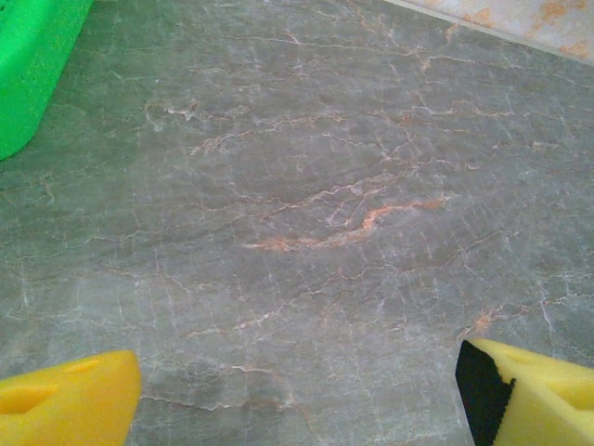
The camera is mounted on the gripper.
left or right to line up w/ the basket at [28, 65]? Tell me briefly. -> To center on the basket at [28, 65], the arm must translate left.
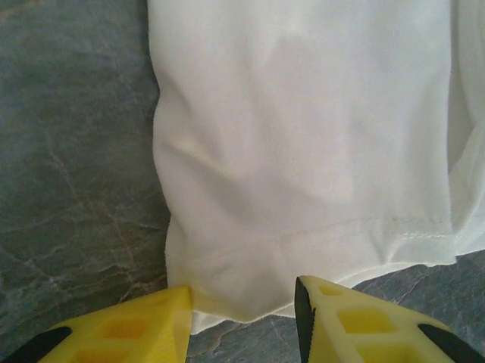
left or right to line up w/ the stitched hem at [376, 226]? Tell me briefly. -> To center on the stitched hem at [376, 226], the arm must translate right.
